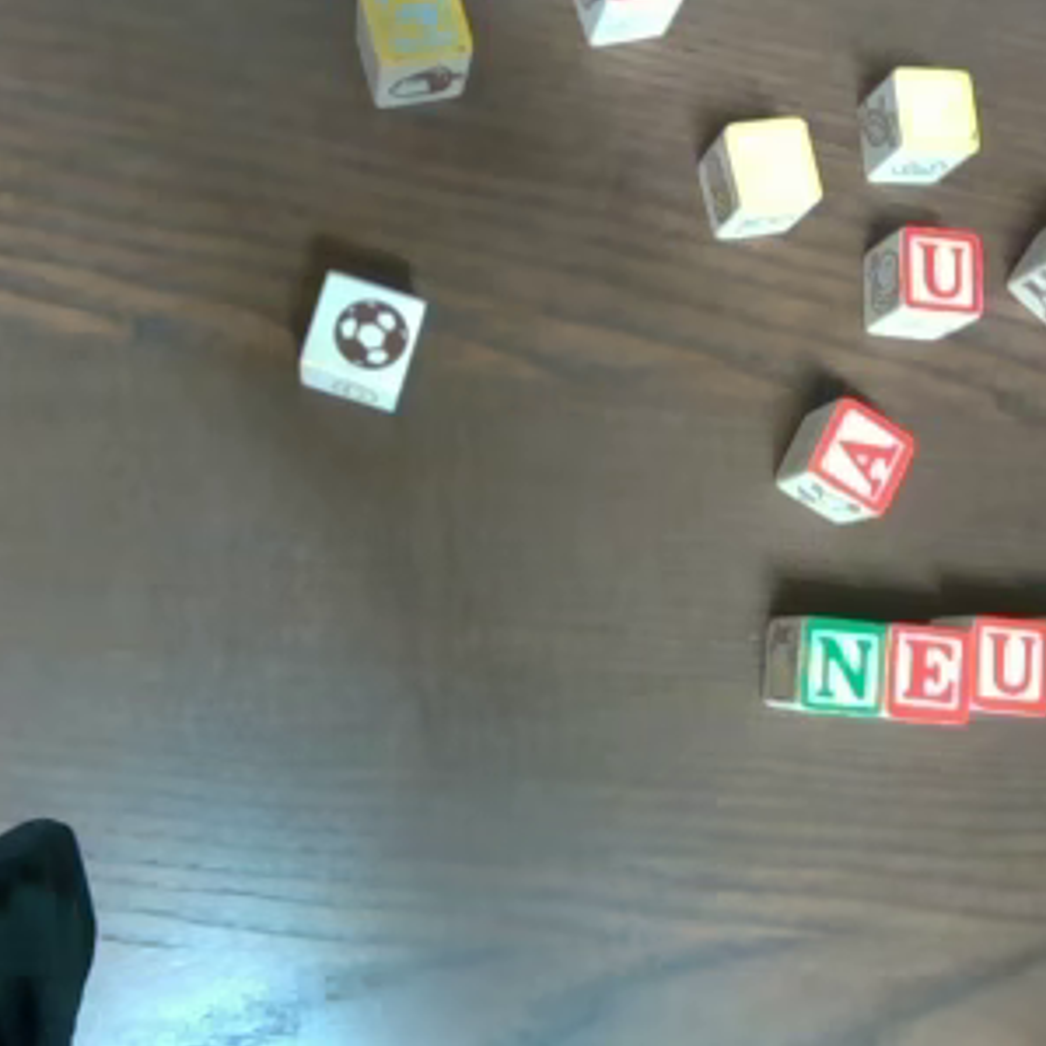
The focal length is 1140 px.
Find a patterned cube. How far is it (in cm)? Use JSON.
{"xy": [928, 260], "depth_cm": 38.7}
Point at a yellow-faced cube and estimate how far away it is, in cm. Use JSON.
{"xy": [414, 33], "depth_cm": 35.4}
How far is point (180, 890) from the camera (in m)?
0.331
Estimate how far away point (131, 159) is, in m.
0.356
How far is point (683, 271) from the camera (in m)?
0.398
